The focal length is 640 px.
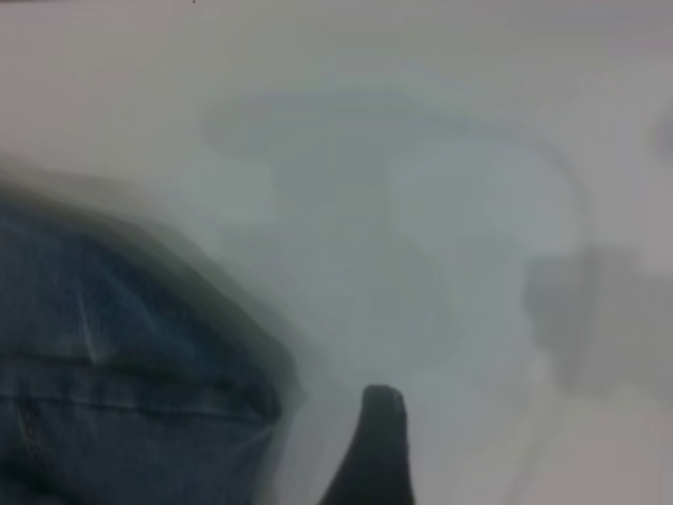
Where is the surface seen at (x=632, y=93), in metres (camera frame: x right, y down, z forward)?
(0.115, -0.064, 0.247)

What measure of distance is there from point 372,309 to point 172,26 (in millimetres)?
174

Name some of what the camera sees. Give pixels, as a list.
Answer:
- pants [126,369]

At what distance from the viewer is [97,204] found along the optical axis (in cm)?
34.5

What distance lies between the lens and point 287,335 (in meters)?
0.30

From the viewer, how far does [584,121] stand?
0.832 feet

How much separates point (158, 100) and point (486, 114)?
0.541 ft

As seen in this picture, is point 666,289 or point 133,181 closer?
point 666,289

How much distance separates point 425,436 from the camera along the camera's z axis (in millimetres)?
277

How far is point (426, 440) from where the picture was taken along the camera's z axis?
10.89 inches

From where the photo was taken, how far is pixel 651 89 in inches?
9.61

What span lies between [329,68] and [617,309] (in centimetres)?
16.1

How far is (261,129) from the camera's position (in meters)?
0.31

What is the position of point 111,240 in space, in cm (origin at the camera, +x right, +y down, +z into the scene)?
(-11.3, -1.0, 33.1)

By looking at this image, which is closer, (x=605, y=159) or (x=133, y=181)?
(x=605, y=159)

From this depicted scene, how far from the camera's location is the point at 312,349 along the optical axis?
29.5cm

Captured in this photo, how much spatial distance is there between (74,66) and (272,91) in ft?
0.40
